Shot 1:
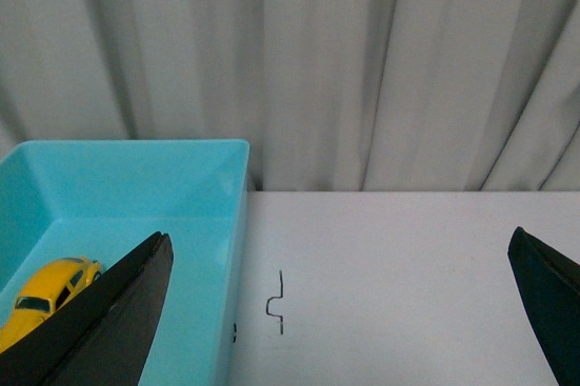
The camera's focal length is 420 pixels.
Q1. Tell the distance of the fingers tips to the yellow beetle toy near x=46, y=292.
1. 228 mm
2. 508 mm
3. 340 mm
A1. 3. 340 mm

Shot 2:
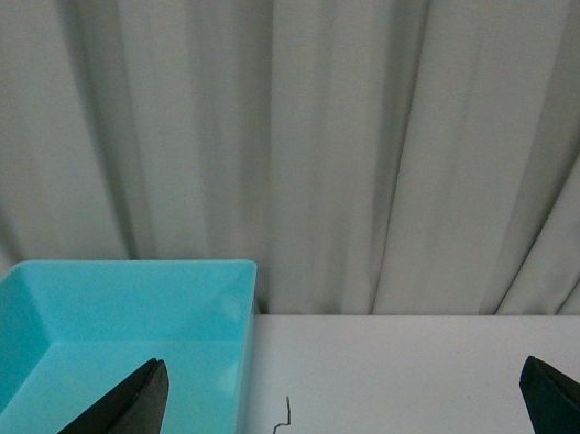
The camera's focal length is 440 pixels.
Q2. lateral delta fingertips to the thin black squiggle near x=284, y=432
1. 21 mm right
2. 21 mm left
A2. 2. 21 mm left

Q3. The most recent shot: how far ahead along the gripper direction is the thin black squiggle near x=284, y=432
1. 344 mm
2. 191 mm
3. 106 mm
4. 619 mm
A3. 2. 191 mm

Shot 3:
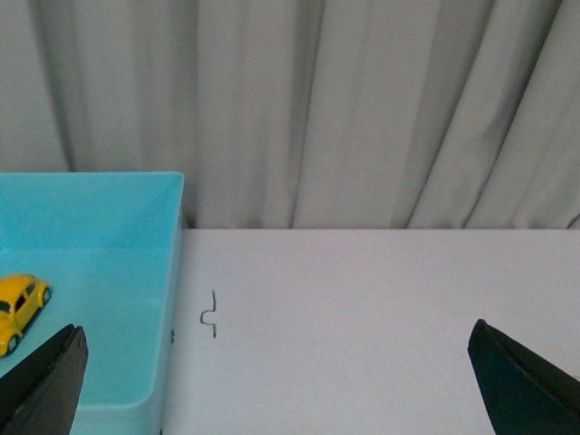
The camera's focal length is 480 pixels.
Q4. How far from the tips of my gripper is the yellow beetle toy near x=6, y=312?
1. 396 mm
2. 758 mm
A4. 1. 396 mm

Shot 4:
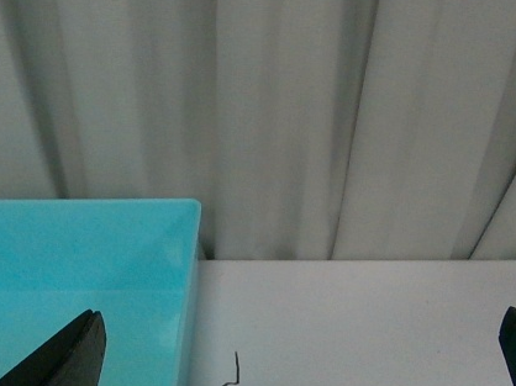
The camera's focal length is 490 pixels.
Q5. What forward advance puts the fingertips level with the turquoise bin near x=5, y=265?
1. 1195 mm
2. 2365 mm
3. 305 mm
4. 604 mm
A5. 3. 305 mm

